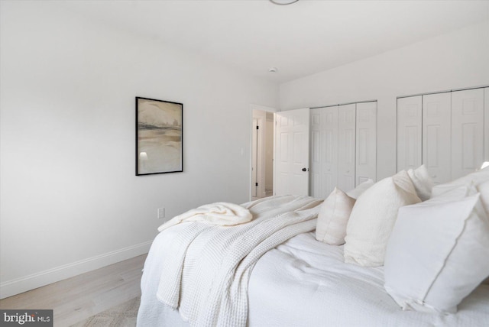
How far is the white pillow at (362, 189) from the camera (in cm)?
178.0
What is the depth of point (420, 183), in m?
1.423
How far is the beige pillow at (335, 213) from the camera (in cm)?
139.1
